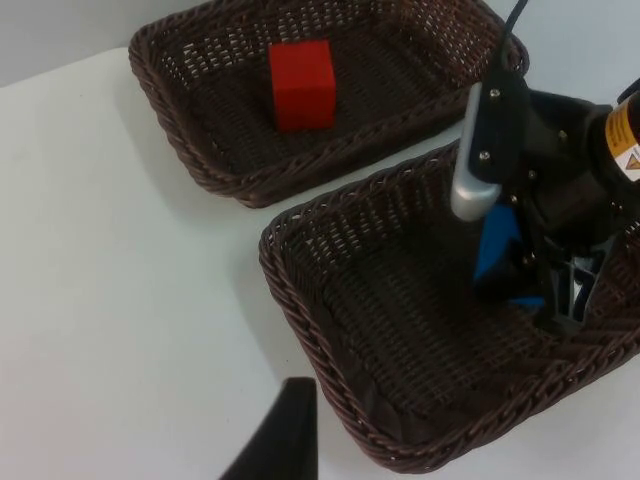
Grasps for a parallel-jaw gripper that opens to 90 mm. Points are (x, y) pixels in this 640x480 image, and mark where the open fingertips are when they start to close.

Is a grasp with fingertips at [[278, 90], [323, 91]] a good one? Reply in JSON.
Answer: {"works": false, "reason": "too_narrow"}

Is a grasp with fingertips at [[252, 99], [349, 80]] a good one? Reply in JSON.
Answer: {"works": true}

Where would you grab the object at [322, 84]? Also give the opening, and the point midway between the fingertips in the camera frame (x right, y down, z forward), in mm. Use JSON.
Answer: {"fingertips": [[258, 95], [343, 88]], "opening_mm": 72, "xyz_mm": [-20, -134, 517]}

